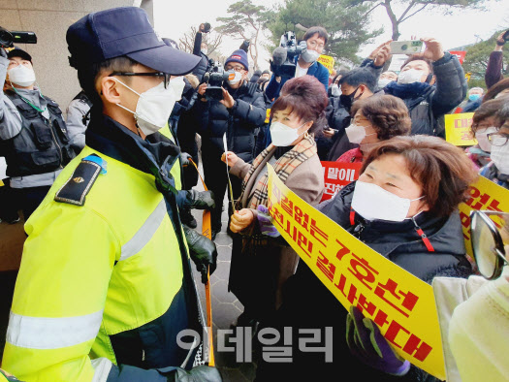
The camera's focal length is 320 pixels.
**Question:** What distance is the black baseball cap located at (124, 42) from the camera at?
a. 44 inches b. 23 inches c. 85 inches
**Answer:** b

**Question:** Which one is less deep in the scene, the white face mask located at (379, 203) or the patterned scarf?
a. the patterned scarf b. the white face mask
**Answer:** b

